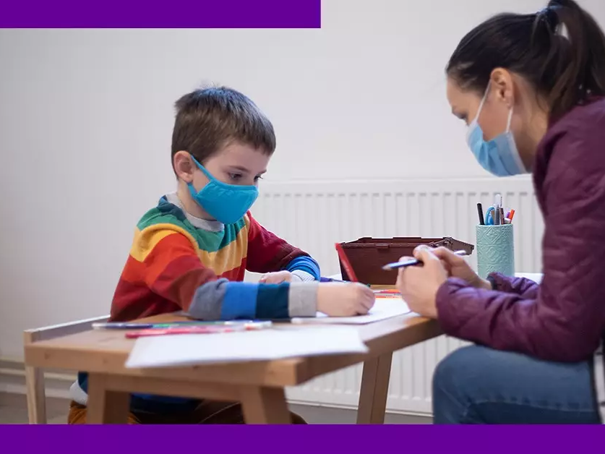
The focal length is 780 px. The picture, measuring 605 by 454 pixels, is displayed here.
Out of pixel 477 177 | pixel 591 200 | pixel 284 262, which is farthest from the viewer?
pixel 477 177

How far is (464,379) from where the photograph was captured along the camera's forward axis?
0.85 m

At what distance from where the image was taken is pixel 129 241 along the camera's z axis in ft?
8.78

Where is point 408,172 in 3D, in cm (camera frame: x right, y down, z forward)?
(31, -16, 225)

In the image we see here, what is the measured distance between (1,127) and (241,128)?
1932mm

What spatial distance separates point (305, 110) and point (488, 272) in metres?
1.17

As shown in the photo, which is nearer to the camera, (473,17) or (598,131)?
(598,131)

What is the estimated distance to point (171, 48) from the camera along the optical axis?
2.57 m

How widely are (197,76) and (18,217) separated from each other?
0.92 meters

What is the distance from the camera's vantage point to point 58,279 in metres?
2.83

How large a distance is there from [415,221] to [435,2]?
618 mm

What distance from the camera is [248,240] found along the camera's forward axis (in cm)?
145

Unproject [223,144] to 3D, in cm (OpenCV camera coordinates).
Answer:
(-13, -13, 128)

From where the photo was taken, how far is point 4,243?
2.94m

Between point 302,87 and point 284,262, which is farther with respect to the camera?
point 302,87

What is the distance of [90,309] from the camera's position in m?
2.77

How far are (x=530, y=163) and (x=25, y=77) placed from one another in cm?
226

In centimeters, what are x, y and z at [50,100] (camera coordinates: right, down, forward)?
(-90, -45, 280)

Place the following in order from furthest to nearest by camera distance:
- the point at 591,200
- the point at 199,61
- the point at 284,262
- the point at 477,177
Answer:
the point at 199,61
the point at 477,177
the point at 284,262
the point at 591,200

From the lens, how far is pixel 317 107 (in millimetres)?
2357

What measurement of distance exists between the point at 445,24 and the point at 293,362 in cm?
169

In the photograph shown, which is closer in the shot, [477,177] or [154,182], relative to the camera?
[477,177]

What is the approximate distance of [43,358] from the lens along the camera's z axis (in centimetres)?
82
